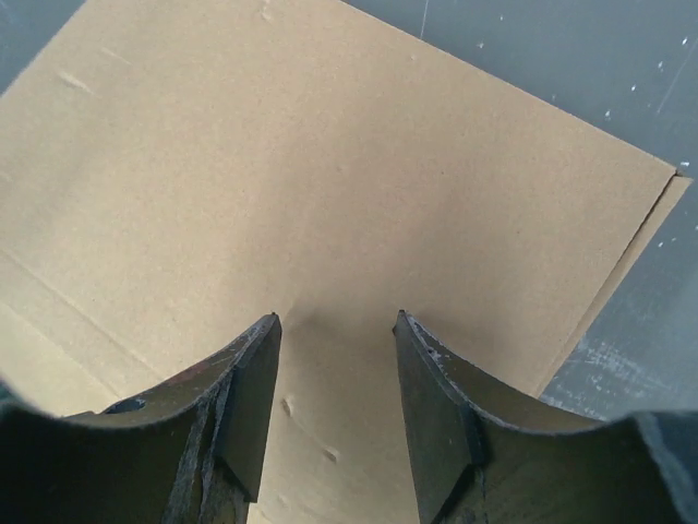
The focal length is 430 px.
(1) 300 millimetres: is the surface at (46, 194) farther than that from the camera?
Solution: no
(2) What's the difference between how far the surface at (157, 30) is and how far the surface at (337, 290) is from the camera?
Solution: 26 millimetres
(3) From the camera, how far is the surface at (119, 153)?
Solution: 183 millimetres
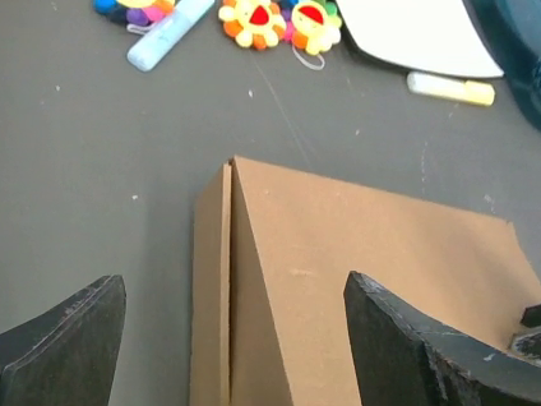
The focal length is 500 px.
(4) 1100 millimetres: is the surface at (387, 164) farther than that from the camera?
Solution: no
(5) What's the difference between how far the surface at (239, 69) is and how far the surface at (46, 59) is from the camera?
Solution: 86 millimetres
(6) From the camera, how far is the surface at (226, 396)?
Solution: 265 millimetres
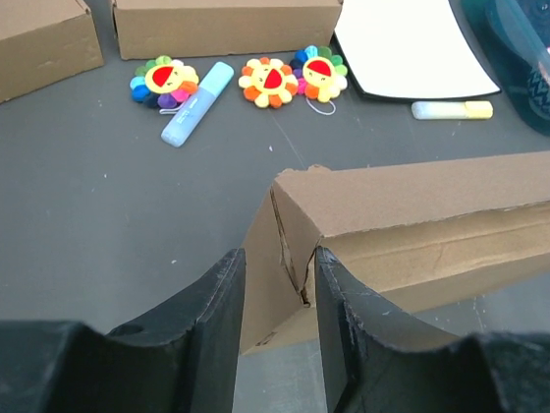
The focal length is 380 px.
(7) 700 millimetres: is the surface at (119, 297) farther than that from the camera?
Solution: no
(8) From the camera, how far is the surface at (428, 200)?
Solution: 184 millimetres
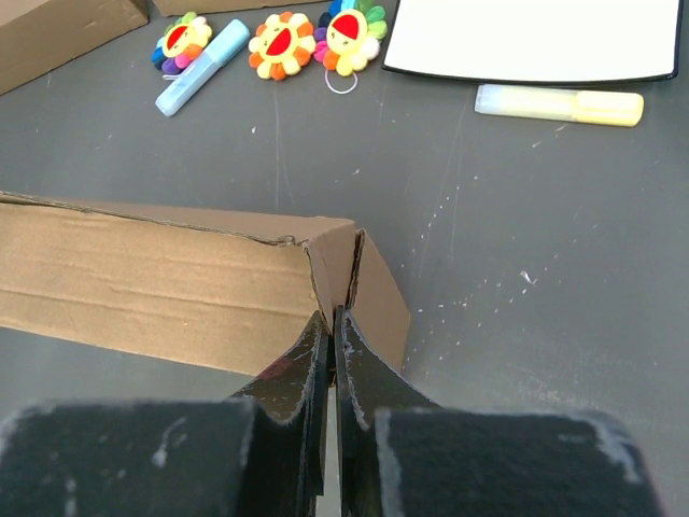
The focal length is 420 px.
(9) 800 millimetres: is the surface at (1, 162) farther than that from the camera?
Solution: no
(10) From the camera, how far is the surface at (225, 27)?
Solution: 432 millimetres
